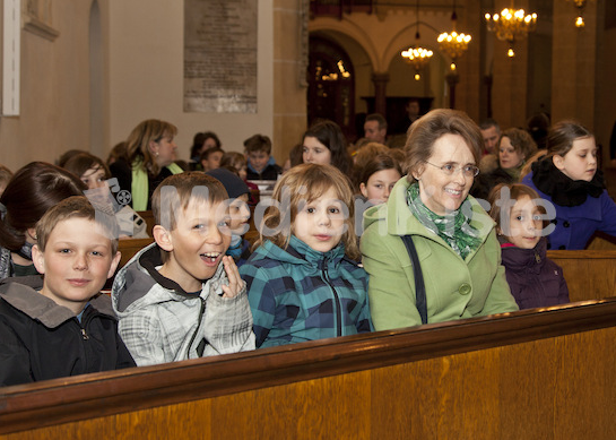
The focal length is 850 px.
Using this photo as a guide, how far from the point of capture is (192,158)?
997 cm

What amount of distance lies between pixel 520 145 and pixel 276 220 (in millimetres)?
4049

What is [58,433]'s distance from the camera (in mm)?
1673

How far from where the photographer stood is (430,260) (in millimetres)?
2875

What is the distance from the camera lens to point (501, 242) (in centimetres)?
385

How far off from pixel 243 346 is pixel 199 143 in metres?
7.42

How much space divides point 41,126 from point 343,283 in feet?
18.9

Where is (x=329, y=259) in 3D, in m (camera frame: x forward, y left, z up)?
(3.02, -0.08, -0.14)

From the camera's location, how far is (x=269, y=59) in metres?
11.4

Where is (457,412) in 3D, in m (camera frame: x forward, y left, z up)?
(2.30, -0.40, -0.52)

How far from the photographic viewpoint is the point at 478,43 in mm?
25975

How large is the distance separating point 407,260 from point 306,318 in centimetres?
39

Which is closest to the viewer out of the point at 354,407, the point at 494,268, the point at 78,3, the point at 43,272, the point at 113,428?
the point at 113,428

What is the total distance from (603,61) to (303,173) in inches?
749

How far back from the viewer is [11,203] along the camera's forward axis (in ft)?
10.7

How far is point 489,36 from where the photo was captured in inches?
1054

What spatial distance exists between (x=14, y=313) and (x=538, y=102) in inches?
929

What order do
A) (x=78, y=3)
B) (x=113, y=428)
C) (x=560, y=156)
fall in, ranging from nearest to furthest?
(x=113, y=428), (x=560, y=156), (x=78, y=3)

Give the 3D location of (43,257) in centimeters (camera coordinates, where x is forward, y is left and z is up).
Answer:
(256, 79, -11)

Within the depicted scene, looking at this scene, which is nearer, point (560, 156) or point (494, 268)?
point (494, 268)

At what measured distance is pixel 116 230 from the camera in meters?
2.76

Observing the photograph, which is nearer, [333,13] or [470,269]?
[470,269]

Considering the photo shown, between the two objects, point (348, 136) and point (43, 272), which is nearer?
point (43, 272)
